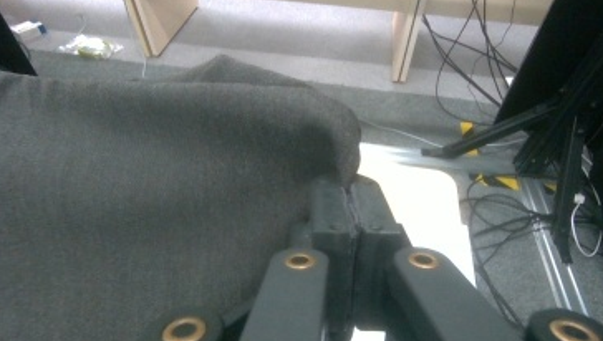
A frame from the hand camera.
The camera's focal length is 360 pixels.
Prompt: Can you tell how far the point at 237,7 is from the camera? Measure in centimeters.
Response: 221.5 cm.

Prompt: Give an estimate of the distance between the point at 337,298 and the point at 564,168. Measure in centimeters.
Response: 138.0 cm.

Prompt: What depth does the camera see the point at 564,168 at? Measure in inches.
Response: 45.7 in.

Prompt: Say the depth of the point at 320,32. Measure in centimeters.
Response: 204.7 cm.

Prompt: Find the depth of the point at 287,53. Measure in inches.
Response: 74.2 in.

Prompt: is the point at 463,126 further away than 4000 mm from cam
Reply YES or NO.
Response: NO.

